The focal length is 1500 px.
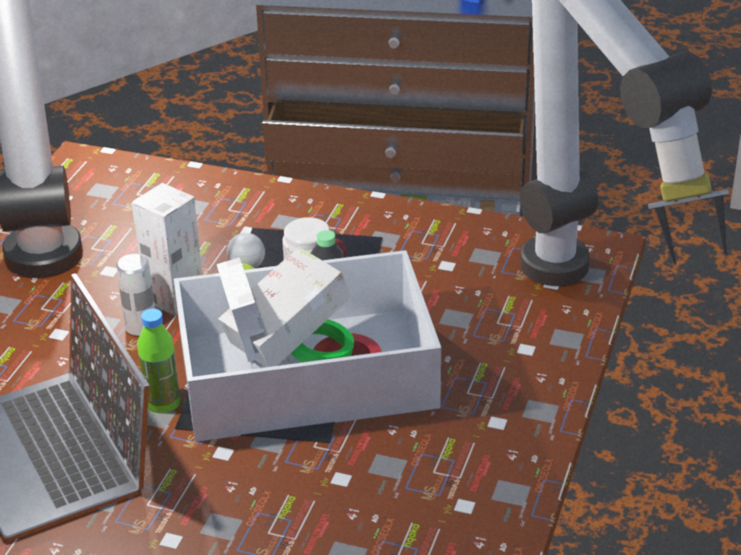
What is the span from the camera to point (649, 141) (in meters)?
4.692

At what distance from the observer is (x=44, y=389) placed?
7.718 ft

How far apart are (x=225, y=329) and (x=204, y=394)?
0.133m

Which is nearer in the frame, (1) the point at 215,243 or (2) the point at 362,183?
(1) the point at 215,243

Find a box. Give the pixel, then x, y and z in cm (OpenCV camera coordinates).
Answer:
(291, 305), at (-11.9, 4.2, 228.0)

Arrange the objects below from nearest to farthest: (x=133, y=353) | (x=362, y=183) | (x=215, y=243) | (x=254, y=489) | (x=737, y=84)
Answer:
(x=254, y=489)
(x=133, y=353)
(x=215, y=243)
(x=362, y=183)
(x=737, y=84)

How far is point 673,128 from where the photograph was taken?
2181mm

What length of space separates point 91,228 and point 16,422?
0.546 m

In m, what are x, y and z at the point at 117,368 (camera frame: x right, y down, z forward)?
(-0.365, 0.132, 2.164)

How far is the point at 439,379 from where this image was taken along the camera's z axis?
2.285 meters

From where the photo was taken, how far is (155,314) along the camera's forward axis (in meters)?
2.243

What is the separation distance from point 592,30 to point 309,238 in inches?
23.61

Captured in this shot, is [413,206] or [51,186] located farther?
[413,206]

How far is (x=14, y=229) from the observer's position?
2.584 m

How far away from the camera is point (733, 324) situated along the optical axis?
12.904 feet

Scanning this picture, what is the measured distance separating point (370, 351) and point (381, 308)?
168mm

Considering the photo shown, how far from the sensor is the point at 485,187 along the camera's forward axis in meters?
4.154

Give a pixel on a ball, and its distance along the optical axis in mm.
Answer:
[246,249], 2576 mm

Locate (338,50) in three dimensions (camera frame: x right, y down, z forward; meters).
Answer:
(-0.085, -0.602, 3.964)
